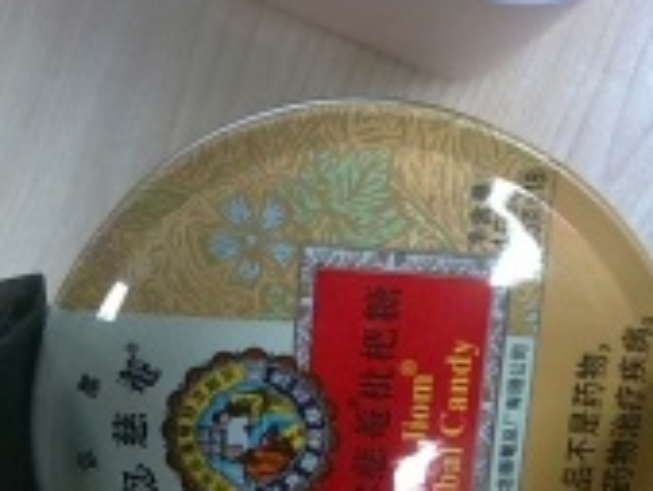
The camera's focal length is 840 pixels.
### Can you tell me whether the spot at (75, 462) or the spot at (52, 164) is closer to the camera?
the spot at (75, 462)

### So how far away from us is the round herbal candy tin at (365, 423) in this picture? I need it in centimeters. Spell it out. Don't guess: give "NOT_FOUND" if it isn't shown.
nine centimetres

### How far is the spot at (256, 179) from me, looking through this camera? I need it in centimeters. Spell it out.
eight centimetres

